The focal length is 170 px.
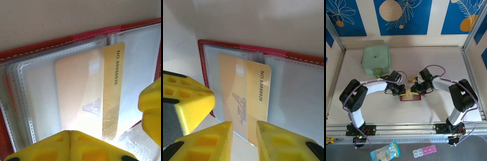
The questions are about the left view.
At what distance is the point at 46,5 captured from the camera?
8.1 cm

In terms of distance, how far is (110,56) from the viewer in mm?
112

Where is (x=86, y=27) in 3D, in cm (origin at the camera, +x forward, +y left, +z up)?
(10.2, -0.3, 3.3)

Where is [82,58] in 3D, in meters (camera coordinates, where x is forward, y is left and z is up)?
(0.095, -0.001, 0.013)

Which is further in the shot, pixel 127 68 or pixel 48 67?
pixel 127 68

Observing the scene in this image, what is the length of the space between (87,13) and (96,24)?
0.42 inches

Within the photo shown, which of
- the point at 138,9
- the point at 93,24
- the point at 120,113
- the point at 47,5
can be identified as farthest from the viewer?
the point at 120,113

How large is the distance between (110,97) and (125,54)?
34mm

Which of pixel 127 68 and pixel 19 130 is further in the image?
pixel 127 68

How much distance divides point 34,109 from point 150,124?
0.215ft

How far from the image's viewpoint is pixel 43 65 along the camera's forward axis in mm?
80

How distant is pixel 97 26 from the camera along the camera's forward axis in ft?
0.35

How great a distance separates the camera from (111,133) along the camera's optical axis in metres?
0.15

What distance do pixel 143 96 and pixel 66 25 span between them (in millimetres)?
72

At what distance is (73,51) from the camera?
0.296ft

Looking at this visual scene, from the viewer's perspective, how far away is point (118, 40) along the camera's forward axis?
114 mm

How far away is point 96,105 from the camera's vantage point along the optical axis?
0.12 m

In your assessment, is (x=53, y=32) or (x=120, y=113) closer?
(x=53, y=32)

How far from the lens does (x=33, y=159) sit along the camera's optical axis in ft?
0.21

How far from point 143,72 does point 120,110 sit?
39 mm

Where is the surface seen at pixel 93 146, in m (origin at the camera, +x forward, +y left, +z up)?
(0.073, -0.006, -0.029)

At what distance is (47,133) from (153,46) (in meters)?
0.12

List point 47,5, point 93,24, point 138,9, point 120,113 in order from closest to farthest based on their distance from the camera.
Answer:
point 47,5
point 93,24
point 138,9
point 120,113
